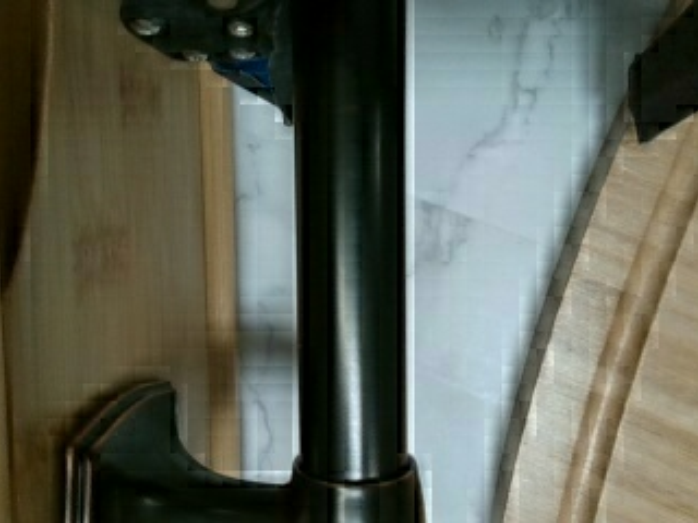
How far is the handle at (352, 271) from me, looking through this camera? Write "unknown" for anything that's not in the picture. 12.3 cm
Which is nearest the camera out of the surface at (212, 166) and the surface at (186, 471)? the surface at (186, 471)
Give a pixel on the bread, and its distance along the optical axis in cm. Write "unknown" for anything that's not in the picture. unknown
